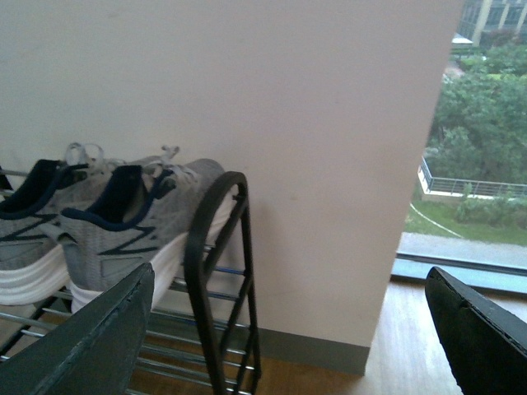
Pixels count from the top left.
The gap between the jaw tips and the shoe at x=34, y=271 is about 36.9 centimeters.
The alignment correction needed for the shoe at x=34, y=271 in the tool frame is 26.1 centimeters to the left and 17.5 centimeters down.
